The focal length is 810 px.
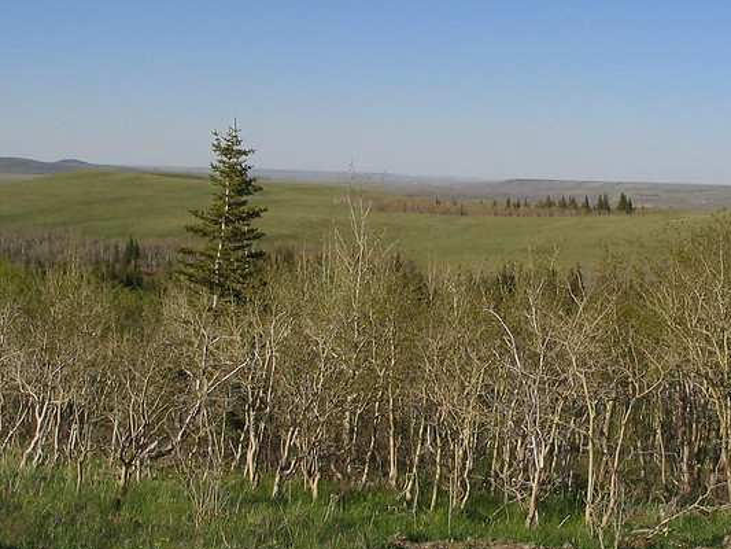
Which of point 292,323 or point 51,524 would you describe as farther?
point 292,323

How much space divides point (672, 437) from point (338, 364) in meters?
14.5

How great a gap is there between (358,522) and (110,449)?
6759 millimetres

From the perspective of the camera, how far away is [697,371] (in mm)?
17954

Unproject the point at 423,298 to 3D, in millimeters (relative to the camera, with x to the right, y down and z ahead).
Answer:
(2104, 877, 29156)

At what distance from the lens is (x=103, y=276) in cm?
6359

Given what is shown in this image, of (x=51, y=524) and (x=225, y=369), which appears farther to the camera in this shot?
(x=225, y=369)

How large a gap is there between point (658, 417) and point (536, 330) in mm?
10589

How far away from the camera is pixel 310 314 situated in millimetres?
20509

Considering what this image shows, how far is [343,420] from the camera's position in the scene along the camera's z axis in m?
19.1

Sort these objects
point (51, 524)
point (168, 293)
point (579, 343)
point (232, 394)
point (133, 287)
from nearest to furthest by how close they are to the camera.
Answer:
1. point (51, 524)
2. point (579, 343)
3. point (232, 394)
4. point (168, 293)
5. point (133, 287)

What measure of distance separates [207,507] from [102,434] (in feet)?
66.8

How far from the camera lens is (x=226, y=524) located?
9.85 meters

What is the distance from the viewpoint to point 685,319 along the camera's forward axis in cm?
2062

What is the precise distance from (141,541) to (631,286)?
20.9 m

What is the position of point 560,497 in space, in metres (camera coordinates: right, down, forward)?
(4.46, 5.10, 18.14)

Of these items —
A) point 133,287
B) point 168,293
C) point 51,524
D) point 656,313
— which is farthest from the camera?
point 133,287

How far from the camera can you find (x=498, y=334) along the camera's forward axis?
2127 centimetres

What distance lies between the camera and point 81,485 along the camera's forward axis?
39.8 feet

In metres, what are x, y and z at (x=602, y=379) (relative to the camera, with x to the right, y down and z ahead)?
(5.05, 2.24, 16.84)

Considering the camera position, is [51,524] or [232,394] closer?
[51,524]

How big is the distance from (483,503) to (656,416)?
7696 millimetres

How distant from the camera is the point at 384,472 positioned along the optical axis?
26.3 metres
